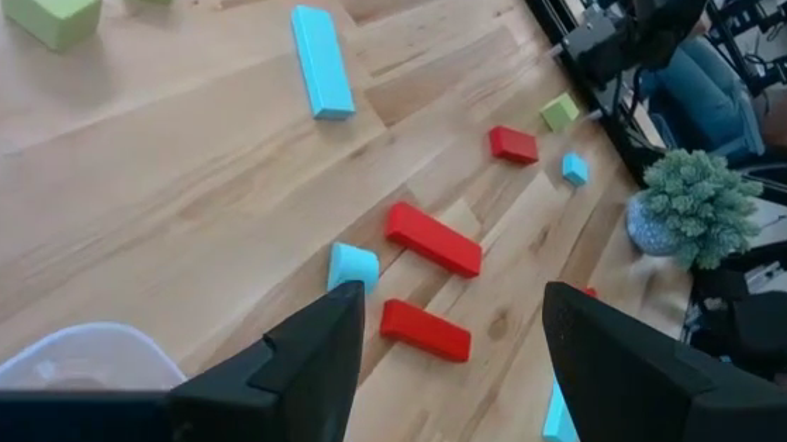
1. To swap the places of the red block at <410, 325> and the yellow-green block at <49, 0>, which way in the image must the red block at <410, 325> move, right or left?
a. right
b. left
b
2. If this photo were mirrored horizontally, which would appear on the left, the small light blue cube at <354, 261> or the yellow-green block at <49, 0>?
a. the yellow-green block
b. the small light blue cube
b
